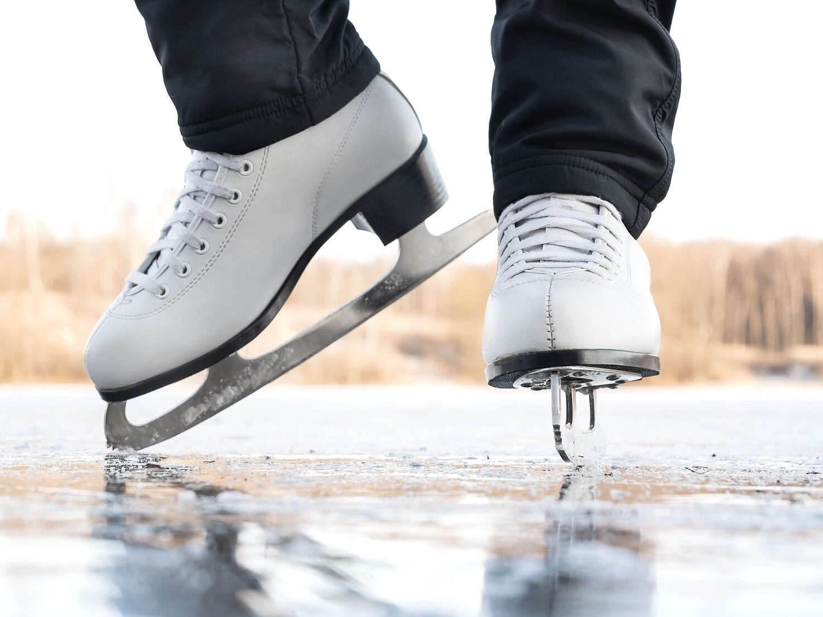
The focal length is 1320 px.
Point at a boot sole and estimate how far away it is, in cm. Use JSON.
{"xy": [380, 217], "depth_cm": 87.8}
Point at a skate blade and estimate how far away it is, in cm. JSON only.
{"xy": [305, 344], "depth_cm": 85.1}
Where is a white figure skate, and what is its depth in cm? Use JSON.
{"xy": [264, 259], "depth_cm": 82.5}
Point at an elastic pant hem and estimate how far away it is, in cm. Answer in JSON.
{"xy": [573, 184], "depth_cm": 73.4}
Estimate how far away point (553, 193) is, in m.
0.74
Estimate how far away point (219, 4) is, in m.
0.79
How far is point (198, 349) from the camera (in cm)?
80.6
